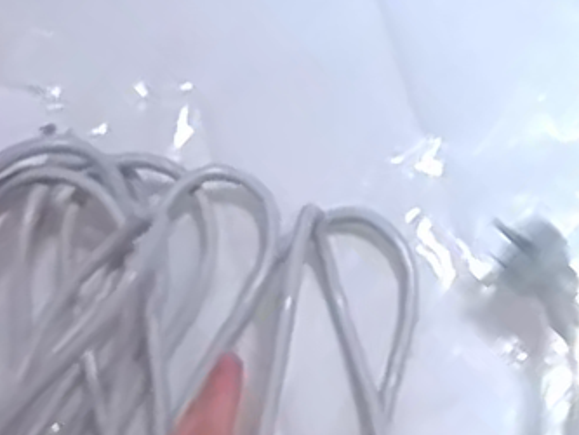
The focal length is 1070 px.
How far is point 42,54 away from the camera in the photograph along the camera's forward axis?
22.71 inches

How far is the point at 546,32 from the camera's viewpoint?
561 mm

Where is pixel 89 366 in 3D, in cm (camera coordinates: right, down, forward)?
(-9.2, 6.9, 49.8)

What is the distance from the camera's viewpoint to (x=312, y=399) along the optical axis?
495 millimetres

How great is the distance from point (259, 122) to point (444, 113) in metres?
0.094

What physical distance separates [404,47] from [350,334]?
6.45 inches

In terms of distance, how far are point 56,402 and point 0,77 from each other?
0.177 metres

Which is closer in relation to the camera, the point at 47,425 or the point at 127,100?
the point at 47,425

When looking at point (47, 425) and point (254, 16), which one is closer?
point (47, 425)

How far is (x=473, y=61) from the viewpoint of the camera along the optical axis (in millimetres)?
560

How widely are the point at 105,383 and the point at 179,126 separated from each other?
0.140 metres

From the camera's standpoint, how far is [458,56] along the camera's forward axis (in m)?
0.563

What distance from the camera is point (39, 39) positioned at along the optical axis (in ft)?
1.916

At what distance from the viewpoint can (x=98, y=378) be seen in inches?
19.66

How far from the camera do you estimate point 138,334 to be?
50.4cm

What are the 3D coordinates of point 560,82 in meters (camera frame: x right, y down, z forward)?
(0.138, -0.068, 0.548)

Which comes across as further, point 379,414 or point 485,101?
point 485,101

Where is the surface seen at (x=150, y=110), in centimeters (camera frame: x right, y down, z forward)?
(-7.1, -5.4, 56.0)

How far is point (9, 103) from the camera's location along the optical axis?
1.796ft

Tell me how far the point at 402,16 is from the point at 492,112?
0.076 meters

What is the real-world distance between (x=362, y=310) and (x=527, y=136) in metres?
0.124
